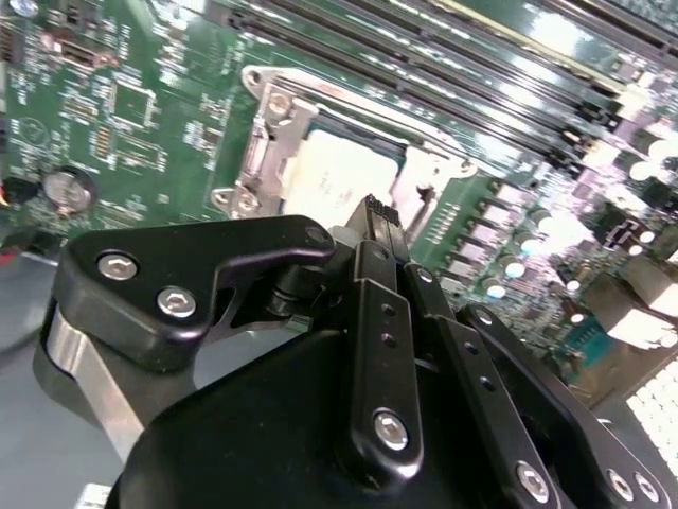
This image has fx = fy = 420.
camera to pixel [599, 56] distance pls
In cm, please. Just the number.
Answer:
15.3
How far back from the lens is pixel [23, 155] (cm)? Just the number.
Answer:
18.7
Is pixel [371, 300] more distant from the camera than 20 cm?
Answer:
Nope
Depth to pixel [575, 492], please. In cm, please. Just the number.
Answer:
8.1
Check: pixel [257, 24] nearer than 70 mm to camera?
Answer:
Nope
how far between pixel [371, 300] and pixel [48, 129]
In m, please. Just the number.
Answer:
0.171
